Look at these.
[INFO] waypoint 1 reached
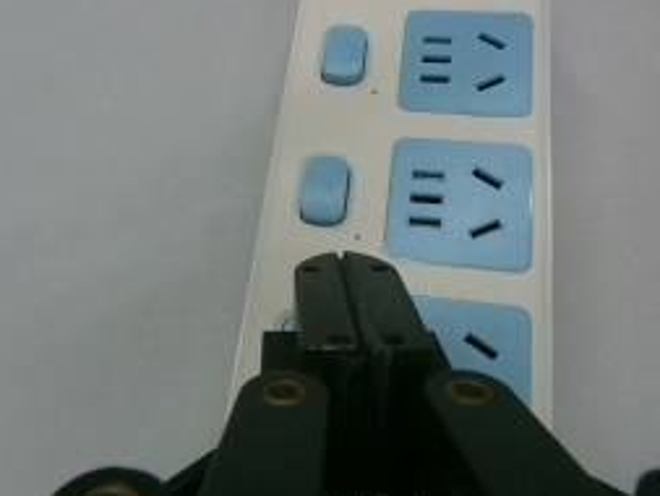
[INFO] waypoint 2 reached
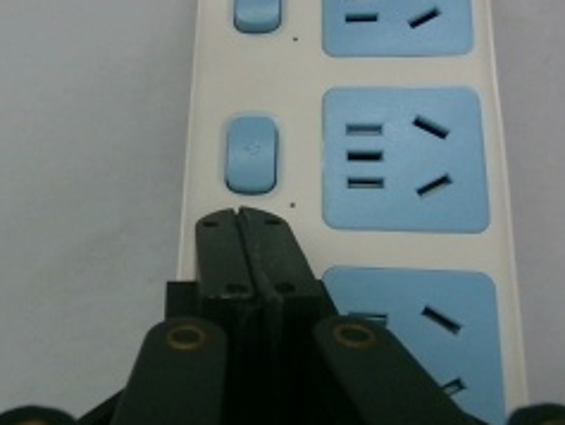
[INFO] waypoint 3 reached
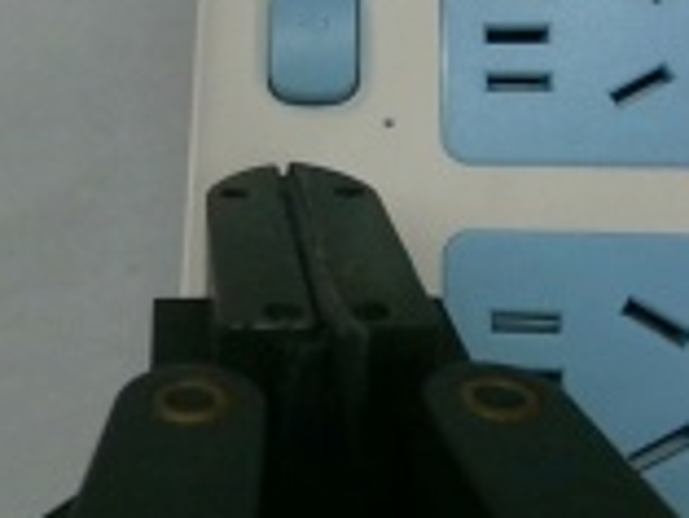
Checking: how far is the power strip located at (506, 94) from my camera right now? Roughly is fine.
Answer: 12cm.
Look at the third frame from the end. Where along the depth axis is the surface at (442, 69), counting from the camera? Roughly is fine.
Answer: 15cm.
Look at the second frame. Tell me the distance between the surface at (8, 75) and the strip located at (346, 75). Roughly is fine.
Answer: 11cm.
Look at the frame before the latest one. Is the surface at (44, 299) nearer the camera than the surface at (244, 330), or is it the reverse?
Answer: The surface at (244, 330).
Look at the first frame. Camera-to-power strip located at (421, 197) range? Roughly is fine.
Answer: 14cm.
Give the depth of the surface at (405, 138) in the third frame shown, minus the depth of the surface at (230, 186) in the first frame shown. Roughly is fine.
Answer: -6cm.
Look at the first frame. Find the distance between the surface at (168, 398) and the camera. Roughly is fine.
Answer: 16cm.
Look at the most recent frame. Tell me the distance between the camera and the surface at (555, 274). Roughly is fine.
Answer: 12cm.
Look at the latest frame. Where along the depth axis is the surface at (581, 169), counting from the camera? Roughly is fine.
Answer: 12cm.
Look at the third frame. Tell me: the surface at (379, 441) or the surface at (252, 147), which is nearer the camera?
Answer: The surface at (379, 441).
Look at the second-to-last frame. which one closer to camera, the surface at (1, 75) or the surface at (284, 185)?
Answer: The surface at (284, 185).
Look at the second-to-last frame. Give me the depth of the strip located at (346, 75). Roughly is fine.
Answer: 13cm.
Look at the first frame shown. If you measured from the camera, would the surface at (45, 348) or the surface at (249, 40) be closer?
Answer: The surface at (45, 348).
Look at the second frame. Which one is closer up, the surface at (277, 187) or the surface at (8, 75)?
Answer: The surface at (277, 187).
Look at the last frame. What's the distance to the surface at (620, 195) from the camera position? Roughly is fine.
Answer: 12cm.
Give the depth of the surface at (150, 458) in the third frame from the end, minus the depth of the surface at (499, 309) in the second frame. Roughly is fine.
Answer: 4cm.
